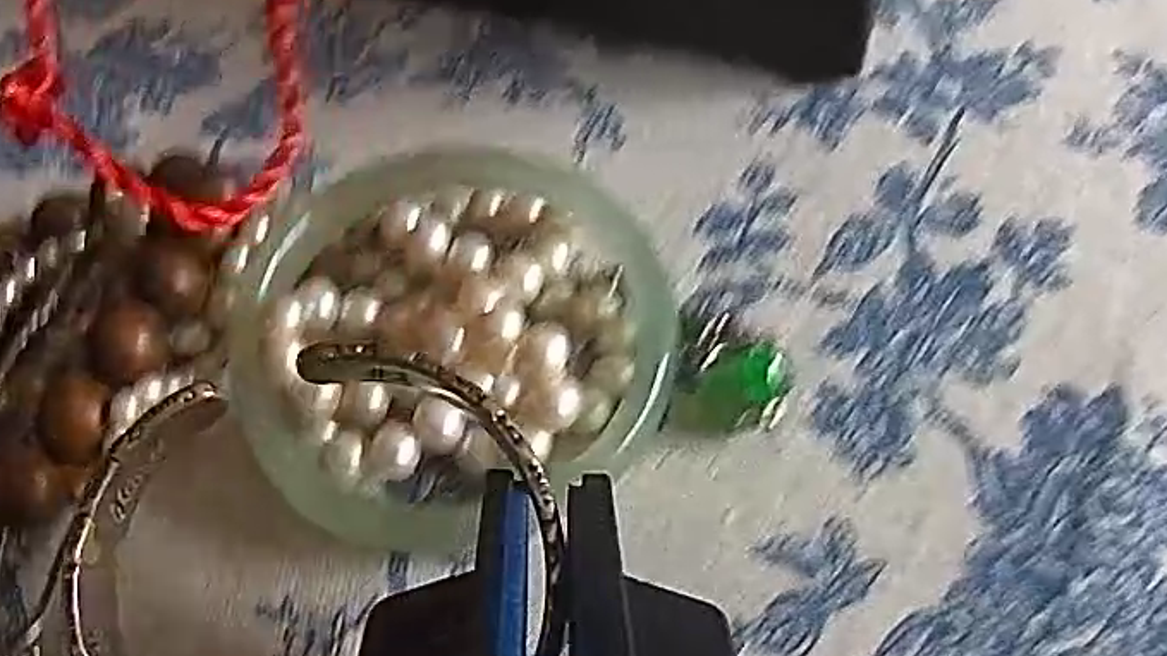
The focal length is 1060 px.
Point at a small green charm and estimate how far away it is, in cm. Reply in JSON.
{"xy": [727, 371], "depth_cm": 15.8}
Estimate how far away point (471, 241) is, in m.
0.173
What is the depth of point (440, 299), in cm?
16.5
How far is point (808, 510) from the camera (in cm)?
15.2
